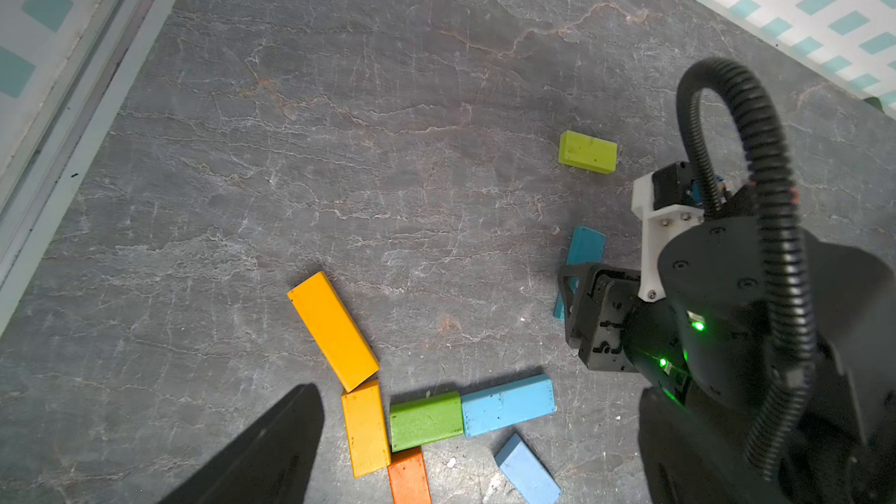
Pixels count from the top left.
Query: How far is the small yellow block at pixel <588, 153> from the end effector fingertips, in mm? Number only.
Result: 302
